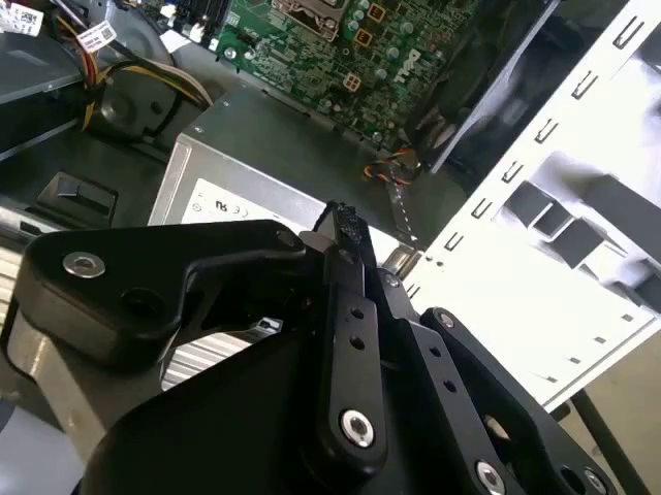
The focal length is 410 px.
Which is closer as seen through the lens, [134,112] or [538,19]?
[538,19]

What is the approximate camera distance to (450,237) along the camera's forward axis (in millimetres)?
210

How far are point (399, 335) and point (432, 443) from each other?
29 millimetres

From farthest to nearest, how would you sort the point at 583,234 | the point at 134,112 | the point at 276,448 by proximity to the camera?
the point at 583,234
the point at 134,112
the point at 276,448

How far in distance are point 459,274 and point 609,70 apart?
284mm

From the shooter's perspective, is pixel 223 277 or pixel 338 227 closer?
pixel 223 277

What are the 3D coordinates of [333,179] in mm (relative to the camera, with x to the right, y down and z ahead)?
(2, -41, 253)

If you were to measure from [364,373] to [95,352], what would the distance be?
0.149 feet

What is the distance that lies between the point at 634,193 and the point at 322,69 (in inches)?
10.81

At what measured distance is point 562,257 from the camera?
0.393 metres

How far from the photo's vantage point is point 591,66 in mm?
167

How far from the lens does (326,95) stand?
0.326 meters

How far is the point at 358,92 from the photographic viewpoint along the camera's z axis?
0.324m

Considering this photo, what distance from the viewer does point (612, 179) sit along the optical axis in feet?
1.178

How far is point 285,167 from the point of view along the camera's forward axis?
23.1 cm

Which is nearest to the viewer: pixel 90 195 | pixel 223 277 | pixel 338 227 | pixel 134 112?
pixel 223 277

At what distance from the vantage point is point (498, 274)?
0.431 metres

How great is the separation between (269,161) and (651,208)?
0.298 metres

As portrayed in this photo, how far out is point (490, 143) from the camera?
0.200 metres

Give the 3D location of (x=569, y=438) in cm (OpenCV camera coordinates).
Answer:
(5.0, 4.0, 8.5)

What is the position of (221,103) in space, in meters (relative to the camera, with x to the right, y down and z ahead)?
(-0.069, -0.092, 0.260)

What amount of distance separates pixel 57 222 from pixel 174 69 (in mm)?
158

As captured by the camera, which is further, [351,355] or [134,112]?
[134,112]
